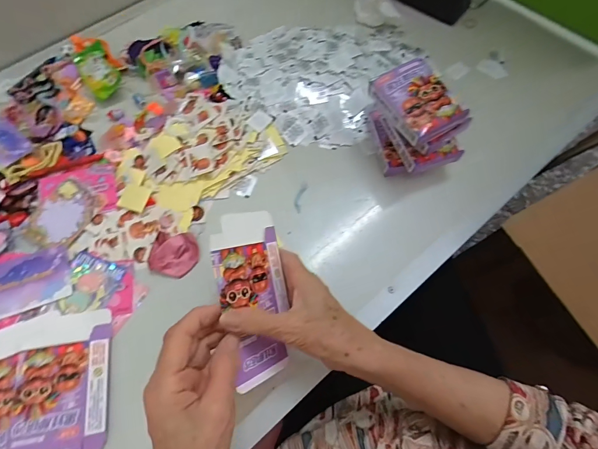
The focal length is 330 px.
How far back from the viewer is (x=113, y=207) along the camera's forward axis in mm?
403

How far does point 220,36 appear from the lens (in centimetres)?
49.5

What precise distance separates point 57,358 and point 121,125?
0.30 m

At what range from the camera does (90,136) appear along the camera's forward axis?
0.45m

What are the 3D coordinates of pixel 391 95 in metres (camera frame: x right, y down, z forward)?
(0.103, -0.143, 0.367)

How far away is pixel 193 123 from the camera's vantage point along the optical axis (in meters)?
0.43

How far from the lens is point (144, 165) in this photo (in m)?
0.42

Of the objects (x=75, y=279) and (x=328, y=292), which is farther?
(x=75, y=279)

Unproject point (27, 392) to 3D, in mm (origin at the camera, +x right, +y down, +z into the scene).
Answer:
(-263, 162, 321)

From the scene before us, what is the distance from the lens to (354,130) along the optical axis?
458 millimetres

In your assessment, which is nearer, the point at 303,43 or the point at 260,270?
the point at 260,270

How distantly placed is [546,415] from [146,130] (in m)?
0.53

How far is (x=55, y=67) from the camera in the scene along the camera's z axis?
0.49 m

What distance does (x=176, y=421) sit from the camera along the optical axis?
0.706 ft

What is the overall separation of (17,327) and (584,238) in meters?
0.55

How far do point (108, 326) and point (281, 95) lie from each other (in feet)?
1.14

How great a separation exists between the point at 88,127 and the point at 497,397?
56.6 cm

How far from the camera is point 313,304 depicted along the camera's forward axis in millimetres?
281

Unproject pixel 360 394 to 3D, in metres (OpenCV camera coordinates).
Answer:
(0.073, 0.200, 0.391)

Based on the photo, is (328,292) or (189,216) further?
(189,216)

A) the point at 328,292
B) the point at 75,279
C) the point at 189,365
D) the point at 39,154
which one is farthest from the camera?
the point at 39,154

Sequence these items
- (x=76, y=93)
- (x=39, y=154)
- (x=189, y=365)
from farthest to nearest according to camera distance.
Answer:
(x=76, y=93), (x=39, y=154), (x=189, y=365)

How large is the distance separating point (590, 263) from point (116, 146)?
0.52 meters
